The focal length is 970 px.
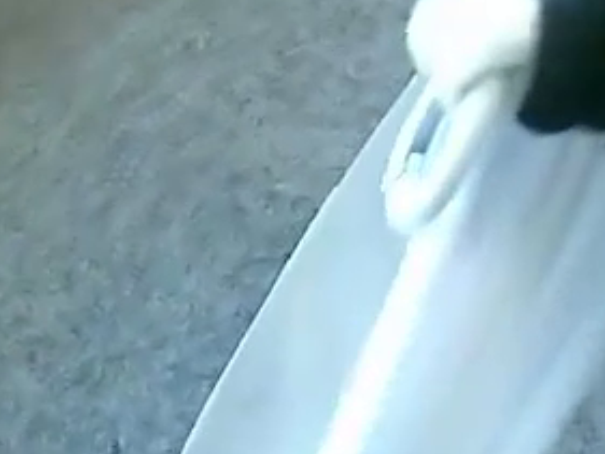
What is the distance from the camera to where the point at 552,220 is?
4.14 inches

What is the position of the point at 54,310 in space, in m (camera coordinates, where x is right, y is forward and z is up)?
(-0.089, 0.343, -0.030)

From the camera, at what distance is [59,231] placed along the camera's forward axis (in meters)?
0.36

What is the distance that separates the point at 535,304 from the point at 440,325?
0.01m

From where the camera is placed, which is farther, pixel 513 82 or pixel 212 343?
pixel 212 343

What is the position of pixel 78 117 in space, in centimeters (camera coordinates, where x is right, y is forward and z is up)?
(-9.0, 39.0, 4.5)

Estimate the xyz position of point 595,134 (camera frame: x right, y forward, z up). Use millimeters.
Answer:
(26, 95, 8)

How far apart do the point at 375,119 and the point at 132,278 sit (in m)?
0.10

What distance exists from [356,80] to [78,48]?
12.4cm

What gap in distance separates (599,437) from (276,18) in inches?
7.94

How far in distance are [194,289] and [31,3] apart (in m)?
0.18

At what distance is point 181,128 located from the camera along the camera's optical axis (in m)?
0.38

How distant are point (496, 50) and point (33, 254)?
29.5cm

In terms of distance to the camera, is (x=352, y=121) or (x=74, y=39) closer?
(x=352, y=121)

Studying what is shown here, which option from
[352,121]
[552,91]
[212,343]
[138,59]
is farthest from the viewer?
[138,59]

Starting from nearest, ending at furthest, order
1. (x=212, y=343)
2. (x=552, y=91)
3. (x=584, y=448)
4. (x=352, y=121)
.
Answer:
(x=552, y=91) < (x=584, y=448) < (x=212, y=343) < (x=352, y=121)

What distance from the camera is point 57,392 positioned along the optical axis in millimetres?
324

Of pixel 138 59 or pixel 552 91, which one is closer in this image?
pixel 552 91

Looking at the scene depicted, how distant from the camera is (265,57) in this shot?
1.257 feet

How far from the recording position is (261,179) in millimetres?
353

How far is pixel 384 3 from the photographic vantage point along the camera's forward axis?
0.38 meters

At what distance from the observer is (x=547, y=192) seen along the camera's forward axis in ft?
0.34

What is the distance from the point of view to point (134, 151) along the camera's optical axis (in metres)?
0.37
